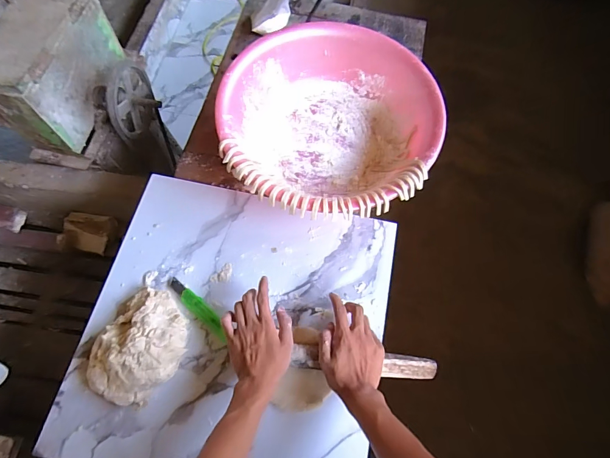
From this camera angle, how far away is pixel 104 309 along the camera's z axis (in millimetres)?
604

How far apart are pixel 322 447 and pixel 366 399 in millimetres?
126

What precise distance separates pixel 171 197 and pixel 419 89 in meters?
0.531

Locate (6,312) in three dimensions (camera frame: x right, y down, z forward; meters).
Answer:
(-0.829, 0.232, 0.972)

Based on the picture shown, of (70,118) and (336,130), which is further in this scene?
(70,118)

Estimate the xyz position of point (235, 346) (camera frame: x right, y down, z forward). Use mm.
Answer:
(-105, 176, 527)

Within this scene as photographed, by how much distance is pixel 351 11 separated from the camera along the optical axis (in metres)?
0.920

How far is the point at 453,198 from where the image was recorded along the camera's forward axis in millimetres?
2111

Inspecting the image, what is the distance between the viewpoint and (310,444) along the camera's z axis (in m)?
0.537

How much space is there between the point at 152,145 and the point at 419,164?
89.4cm

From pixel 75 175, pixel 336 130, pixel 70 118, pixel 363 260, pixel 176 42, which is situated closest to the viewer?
pixel 363 260

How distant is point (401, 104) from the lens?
28.76 inches

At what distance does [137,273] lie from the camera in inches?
24.75

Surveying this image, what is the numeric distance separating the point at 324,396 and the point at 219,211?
381 millimetres

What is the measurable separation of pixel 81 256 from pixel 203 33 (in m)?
1.578

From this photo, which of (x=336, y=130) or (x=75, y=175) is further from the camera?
(x=75, y=175)

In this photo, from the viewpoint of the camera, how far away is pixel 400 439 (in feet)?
1.382

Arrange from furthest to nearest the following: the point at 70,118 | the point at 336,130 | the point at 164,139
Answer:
the point at 164,139 > the point at 70,118 > the point at 336,130

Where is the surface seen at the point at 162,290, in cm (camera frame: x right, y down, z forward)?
(-24.9, 10.7, 61.2)

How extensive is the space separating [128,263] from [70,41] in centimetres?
59.4

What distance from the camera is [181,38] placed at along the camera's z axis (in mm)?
2035

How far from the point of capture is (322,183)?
71.8cm

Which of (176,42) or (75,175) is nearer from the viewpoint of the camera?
(75,175)
